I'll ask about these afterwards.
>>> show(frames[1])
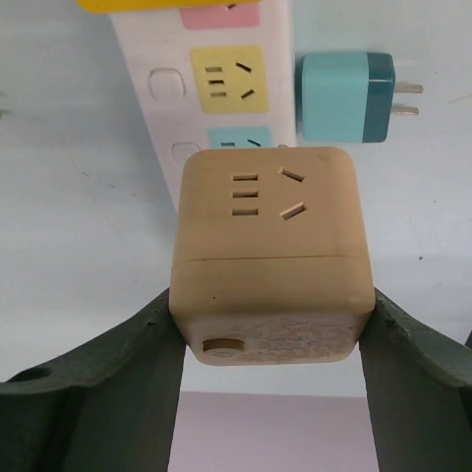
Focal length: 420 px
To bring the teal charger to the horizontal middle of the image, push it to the left.
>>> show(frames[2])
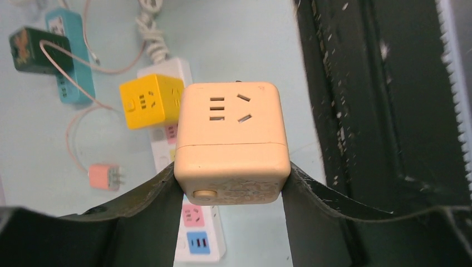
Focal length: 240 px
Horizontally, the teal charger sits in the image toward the left.
